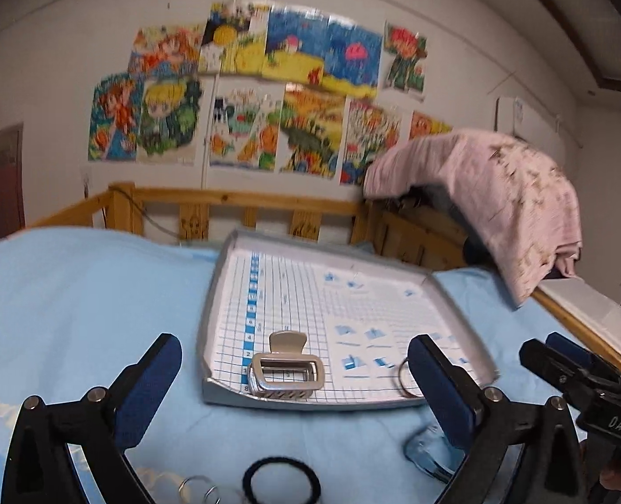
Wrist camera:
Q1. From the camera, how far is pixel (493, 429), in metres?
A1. Around 0.048 m.

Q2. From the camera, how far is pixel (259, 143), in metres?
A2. Around 1.004 m.

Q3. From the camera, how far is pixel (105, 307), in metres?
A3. Around 0.207 m.

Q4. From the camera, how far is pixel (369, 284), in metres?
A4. Around 0.422 m.

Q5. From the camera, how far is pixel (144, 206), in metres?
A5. Around 0.941 m.

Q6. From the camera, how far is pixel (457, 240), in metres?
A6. Around 0.722 m.

